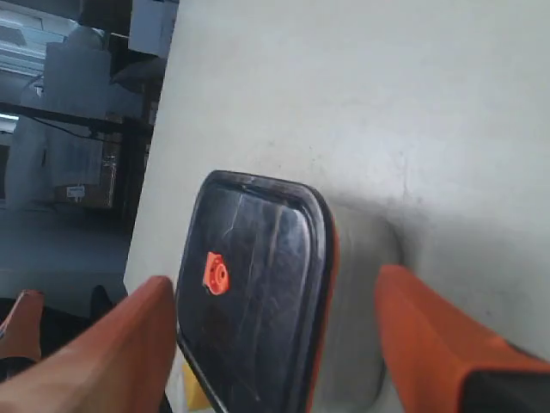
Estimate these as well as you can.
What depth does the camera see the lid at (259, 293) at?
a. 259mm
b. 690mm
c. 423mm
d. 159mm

a.

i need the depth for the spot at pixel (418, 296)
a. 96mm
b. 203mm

a.

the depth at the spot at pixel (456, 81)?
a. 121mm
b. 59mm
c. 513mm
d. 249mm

d.

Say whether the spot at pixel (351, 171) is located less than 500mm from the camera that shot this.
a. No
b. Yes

b.

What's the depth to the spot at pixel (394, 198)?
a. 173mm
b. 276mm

b.

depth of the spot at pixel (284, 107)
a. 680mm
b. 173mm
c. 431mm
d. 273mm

c.

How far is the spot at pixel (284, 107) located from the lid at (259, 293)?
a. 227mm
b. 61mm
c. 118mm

a.

